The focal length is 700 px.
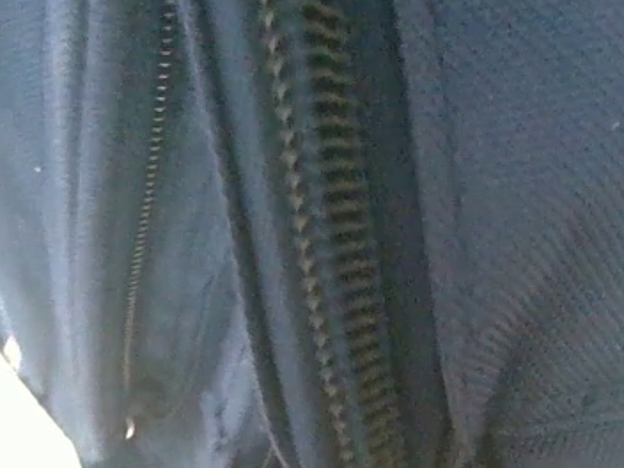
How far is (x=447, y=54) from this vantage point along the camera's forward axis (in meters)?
0.063

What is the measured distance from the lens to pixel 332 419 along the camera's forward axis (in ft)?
0.214

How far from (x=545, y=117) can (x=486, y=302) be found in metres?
0.020

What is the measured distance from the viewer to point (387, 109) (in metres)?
0.063

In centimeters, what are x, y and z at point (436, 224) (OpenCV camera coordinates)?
(1.2, -0.1, 6.7)

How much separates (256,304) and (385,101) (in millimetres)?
22

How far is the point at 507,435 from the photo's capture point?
0.080 metres

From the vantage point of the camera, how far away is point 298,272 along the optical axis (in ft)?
0.201

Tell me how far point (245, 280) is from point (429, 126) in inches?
0.87

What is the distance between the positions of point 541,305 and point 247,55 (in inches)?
1.61

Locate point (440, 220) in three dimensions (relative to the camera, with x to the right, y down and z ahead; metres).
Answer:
(0.013, -0.001, 0.067)

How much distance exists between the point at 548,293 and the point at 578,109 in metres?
0.020

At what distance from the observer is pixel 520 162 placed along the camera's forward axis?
6.7cm

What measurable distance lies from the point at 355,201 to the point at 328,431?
2.2cm

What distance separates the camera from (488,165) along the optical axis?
67 millimetres

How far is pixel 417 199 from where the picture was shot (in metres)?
0.066

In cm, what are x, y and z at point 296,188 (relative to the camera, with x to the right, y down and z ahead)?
(-0.1, -0.4, 5.9)

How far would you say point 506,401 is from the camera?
3.05 inches
